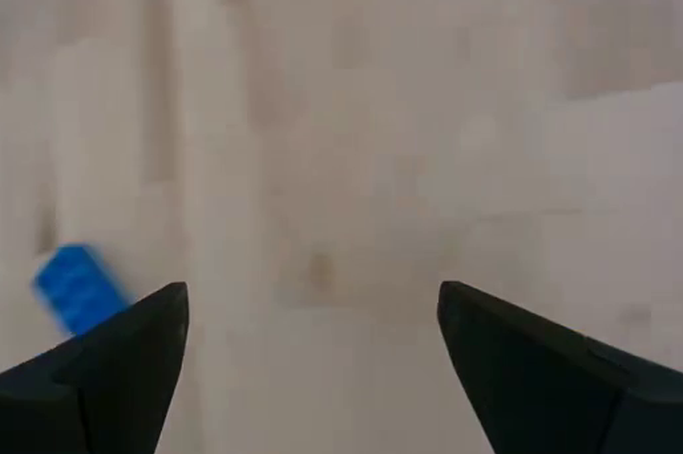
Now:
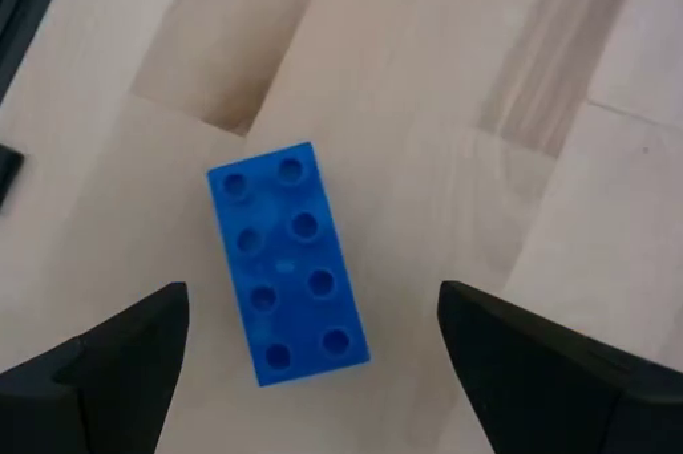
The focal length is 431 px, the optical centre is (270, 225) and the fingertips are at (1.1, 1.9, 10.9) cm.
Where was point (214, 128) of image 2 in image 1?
[42, 254]
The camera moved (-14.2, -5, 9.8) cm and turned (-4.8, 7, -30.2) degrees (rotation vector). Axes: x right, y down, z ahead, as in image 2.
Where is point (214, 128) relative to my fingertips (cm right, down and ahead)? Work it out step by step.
In image 1: (42, 254)
Lens distortion: small
Without the rotation = (42, 254) rotated by (4.8, -7, 30.2) degrees = (-3, 77)
Parallax in x = -3 - 214 = -217 px
Pixels from centre = -3 - 270 = -273 px
Depth = (focal length * move right - pixels from centre * move ahead) / parallax = (431 * (-14.2) - (-273) * 9.8) / (-217) = (-6120.2 - (-2675.4)) / (-217) = -3444.8 / (-217) = 15.9 cm
Right of the camera = (x - centre x) * depth / focal length = (214 - 270) * 15.9 / 431 = -2.1 cm
Down from the camera = (y - centre y) * depth / focal length = (128 - 225) * 15.9 / 431 = -3.6 cm
Offset = (right, down, depth) - fingertips = (-2.1, -3.6, 15.9) - (1.1, 1.9, 10.9) = (-3.2, -5.5, 5.0) cm
Would closing now pinch that exact spot? no
